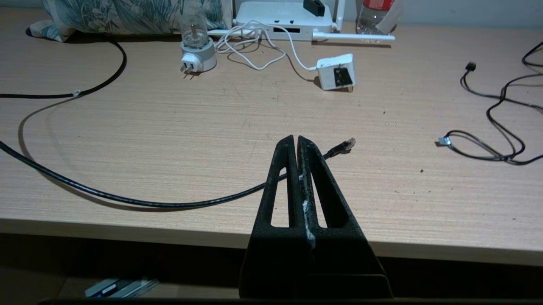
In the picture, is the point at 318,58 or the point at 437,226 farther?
the point at 318,58

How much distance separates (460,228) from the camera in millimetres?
314

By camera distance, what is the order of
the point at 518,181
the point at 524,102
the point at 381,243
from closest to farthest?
1. the point at 381,243
2. the point at 518,181
3. the point at 524,102

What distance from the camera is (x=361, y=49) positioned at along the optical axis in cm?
58.0

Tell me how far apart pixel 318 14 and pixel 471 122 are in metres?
0.38

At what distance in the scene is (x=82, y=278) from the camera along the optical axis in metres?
0.86

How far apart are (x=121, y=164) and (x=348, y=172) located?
0.29m

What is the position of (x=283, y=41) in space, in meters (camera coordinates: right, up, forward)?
(0.024, 0.248, 0.590)

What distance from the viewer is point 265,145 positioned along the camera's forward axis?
1.252 feet

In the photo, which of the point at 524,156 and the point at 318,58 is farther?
the point at 318,58

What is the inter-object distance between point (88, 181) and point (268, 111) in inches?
10.27

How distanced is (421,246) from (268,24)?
0.49m

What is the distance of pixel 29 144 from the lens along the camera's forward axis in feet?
1.21

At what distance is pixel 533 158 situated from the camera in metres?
0.39

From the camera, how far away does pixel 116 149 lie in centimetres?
36.5

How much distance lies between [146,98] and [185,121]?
91 millimetres

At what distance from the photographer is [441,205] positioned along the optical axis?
1.093 feet

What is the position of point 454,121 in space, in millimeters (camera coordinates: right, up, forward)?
(292, 56, 438)

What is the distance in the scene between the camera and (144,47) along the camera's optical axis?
55.7 centimetres

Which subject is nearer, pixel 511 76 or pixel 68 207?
pixel 68 207

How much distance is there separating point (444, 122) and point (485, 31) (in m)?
0.41

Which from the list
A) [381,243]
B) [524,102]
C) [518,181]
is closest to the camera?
[381,243]

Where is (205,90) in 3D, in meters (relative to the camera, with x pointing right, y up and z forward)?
(-0.112, 0.110, 0.463)
